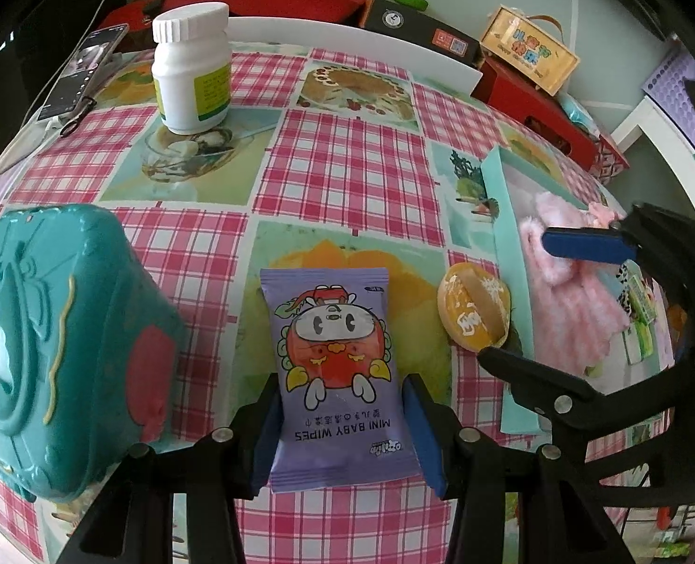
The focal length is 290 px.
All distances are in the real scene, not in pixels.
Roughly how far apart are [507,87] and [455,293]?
474mm

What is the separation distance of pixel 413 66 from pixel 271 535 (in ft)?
1.70

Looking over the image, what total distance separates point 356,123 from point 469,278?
0.529 ft

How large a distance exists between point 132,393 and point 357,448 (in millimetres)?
86

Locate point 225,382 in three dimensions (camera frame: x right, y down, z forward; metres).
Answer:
(-0.056, 0.045, 0.118)

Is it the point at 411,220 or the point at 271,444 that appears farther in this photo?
the point at 411,220

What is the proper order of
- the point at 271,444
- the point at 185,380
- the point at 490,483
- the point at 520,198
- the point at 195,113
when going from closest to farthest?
the point at 490,483, the point at 271,444, the point at 185,380, the point at 195,113, the point at 520,198

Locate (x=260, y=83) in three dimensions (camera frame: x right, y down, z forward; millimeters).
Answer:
(-81, -194, 222)

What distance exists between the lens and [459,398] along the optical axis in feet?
0.46

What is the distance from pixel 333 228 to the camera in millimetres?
164

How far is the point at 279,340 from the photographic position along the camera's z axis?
0.11 meters

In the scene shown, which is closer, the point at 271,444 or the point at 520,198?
the point at 271,444

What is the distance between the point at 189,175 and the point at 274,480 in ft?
0.59

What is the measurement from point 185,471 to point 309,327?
0.237ft

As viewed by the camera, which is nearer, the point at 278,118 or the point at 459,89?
the point at 278,118

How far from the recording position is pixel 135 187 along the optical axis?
0.15 m

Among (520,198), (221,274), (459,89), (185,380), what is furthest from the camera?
(459,89)

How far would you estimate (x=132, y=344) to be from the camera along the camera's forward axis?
0.215 feet

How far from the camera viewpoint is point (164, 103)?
0.14m

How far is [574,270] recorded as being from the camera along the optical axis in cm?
15.1

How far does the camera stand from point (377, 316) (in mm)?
122

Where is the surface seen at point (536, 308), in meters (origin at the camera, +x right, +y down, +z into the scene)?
(0.125, 0.015, 0.161)

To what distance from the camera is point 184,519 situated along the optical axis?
0.272 feet
